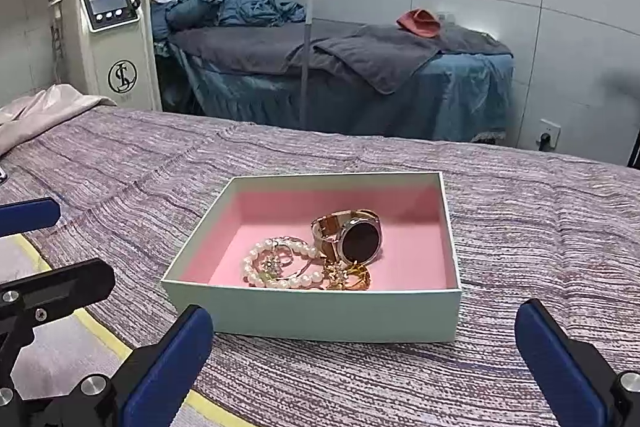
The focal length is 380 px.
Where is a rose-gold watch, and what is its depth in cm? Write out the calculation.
Location: (350, 236)
Edges: (314, 240), (380, 235)
Size in the image = √((380 − 314)² + (240 − 235)²) = 66 px
Physical size ≈ 5.4 cm
Depth = focal length × physical size / size in the image = 380 × 5.4 / 66 = 31.1 cm
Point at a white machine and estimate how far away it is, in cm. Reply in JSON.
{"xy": [102, 7], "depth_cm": 109.4}
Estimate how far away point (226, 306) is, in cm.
23.3
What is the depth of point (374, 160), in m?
0.471
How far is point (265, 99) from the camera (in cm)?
120.5
